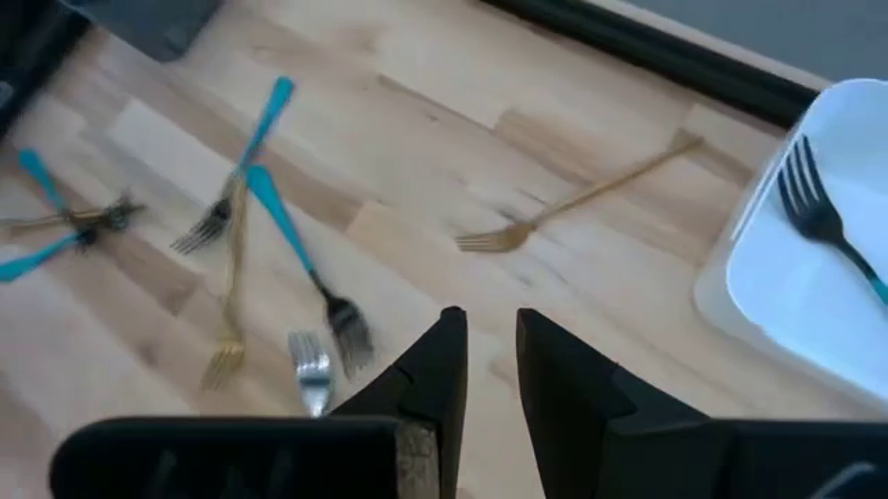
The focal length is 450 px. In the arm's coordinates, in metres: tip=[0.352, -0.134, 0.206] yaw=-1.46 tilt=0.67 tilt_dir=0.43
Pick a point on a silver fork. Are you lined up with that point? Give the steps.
Silver fork: at (310, 355)
Where the gripper would land, going straight down: (544, 361)
Error right in the image ≈ -0.172 m
Error up in the image ≈ 0.004 m
Image right, in the arm's axes = (cos(yaw), sin(yaw)) = (cos(-1.46), sin(-1.46)) = (0.111, -0.994)
Image up, in the arm's axes = (-sin(yaw), cos(yaw)) = (0.994, 0.111)
Move = error right * image right + error up * image up = -0.172 * (0.111, -0.994) + 0.004 * (0.994, 0.111) = (-0.015, 0.171) m
Target = tip + move = (0.352, -0.134) + (-0.015, 0.171) = (0.337, 0.037) m
Distance to move = sqrt((-0.015)^2 + 0.171^2) = 0.172 m
Lined up (within 0.02 m)? 0.172 >= 0.02, so no
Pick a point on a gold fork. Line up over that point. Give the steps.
Gold fork: at (497, 241)
Where the gripper would land, going straight down: (544, 361)
Error right in the image ≈ -0.029 m
Error up in the image ≈ 0.084 m
Image right, in the arm's axes = (cos(yaw), sin(yaw)) = (cos(-1.46), sin(-1.46)) = (0.111, -0.994)
Image up, in the arm's axes = (-sin(yaw), cos(yaw)) = (0.994, 0.111)
Move = error right * image right + error up * image up = -0.029 * (0.111, -0.994) + 0.084 * (0.994, 0.111) = (0.080, 0.038) m
Target = tip + move = (0.352, -0.134) + (0.080, 0.038) = (0.432, -0.096) m
Distance to move = sqrt(0.080^2 + 0.038^2) = 0.089 m
Lined up before the move (within 0.02 m)? 0.089 >= 0.02, so no
